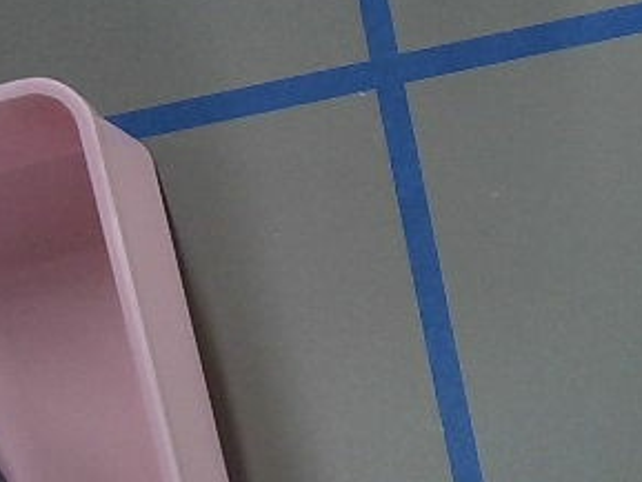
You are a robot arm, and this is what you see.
The z-distance from the camera to the spot at pixel column 127, row 98 is 14in.
The distance from the camera to the spot at pixel column 287, row 174 is 14in.
The image puts the spot at pixel column 574, row 474 at a depth of 14in.
Straight-line distance, the spot at pixel column 574, row 474 to the spot at pixel column 363, row 329: 3in.
In this image, the depth of the spot at pixel column 323, row 385 is roughly 14in.
The range from the camera to the spot at pixel column 363, row 329 is 14in.
